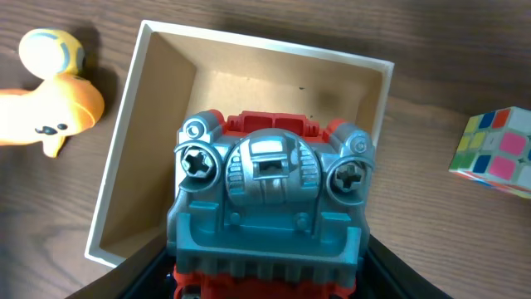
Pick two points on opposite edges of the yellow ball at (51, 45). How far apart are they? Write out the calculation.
Actual size ≈ 5.0 cm
Edges: (51, 29), (51, 76)
Size in the image = 76 - 29 = 47 px
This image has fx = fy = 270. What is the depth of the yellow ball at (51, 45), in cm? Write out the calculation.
Depth = focal length × actual size / size in the image = 270 × 5.0 / 47 = 28.7 cm
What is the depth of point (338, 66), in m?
0.190
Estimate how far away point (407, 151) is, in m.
0.262
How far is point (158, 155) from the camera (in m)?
0.251
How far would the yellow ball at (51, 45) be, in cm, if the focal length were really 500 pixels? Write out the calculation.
Depth = focal length × actual size / size in the image = 500 × 5.0 / 47 = 53.2 cm
